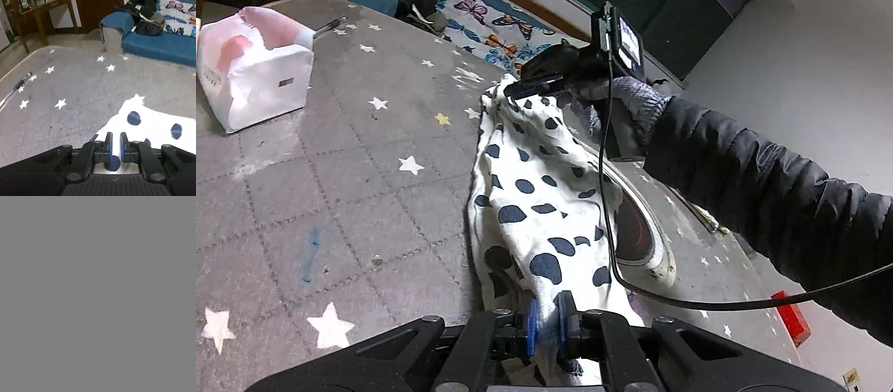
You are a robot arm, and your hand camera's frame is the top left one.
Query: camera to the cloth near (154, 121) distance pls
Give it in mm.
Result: 163 millimetres.
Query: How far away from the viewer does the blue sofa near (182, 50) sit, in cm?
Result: 87.3 centimetres, roughly.
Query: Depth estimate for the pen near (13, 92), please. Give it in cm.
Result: It's about 32.5 centimetres away.
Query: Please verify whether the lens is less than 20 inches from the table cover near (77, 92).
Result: Yes
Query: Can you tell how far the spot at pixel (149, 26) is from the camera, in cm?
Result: The spot at pixel (149, 26) sits about 106.4 centimetres away.
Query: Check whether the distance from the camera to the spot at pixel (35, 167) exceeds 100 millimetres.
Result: No
